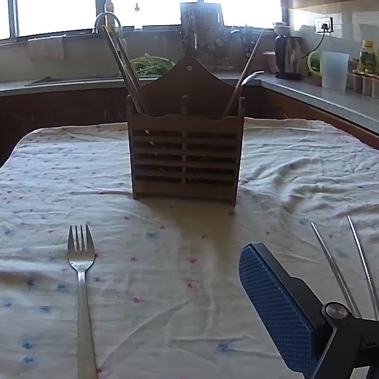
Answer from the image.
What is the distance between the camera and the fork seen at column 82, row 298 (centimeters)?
Close to 24.4 cm.
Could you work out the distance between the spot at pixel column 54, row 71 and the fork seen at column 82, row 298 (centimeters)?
Somewhere around 184.8 cm.
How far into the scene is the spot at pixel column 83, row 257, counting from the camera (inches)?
The camera is 11.7 in from the spot at pixel column 83, row 257.
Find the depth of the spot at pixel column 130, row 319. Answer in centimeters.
I'd say 23.3 cm.
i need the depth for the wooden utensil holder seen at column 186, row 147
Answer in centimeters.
Looks like 38.9 cm.
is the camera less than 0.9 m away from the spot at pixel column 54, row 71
No
